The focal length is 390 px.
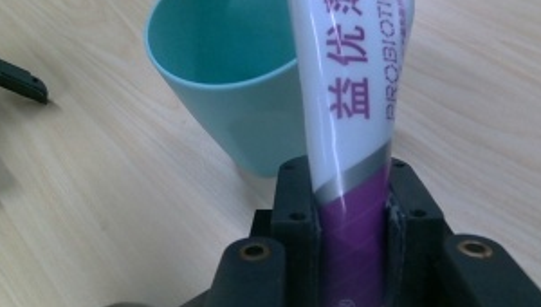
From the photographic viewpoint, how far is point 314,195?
0.085m

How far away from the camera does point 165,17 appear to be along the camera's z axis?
7.77 inches

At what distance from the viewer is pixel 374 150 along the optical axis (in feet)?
0.261

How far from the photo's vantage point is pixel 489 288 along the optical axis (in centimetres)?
5.7

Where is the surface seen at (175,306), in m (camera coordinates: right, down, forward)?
(-0.052, 0.084, 0.219)

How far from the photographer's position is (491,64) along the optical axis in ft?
0.833

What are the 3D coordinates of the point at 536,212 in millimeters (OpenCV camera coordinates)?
(146, 32, 200)

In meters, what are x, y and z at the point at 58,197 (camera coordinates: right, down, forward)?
(-0.141, 0.030, 0.276)

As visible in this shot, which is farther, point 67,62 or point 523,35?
point 67,62

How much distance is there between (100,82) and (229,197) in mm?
159

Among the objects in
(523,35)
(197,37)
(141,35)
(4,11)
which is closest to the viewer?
(197,37)

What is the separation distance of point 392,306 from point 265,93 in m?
0.102

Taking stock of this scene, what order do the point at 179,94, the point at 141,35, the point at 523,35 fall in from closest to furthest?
the point at 179,94
the point at 523,35
the point at 141,35

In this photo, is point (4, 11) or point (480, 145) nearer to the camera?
point (480, 145)

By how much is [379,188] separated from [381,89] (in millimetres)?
21

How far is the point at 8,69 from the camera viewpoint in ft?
0.986

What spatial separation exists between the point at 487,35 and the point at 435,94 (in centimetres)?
6.6

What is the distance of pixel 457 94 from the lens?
24.8 centimetres

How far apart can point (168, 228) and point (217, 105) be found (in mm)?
108

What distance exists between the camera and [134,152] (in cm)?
28.1

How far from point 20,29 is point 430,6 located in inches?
14.27

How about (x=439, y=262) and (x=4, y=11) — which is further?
(x=4, y=11)

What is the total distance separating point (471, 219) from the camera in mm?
207
